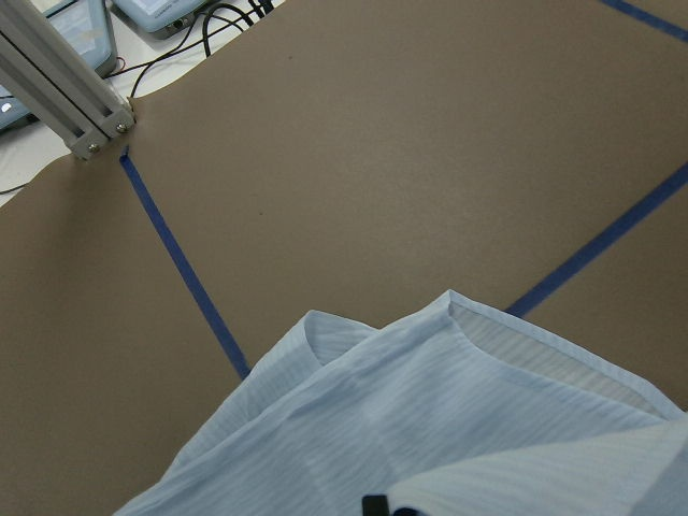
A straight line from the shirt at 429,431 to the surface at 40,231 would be 393 millimeters long.
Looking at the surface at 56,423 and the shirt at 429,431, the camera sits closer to the shirt at 429,431.
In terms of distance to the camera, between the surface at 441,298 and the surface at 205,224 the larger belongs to the surface at 205,224.
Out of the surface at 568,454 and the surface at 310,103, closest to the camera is the surface at 568,454.
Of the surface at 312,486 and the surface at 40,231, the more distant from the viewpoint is the surface at 40,231.
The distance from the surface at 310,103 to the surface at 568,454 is 337 millimeters.
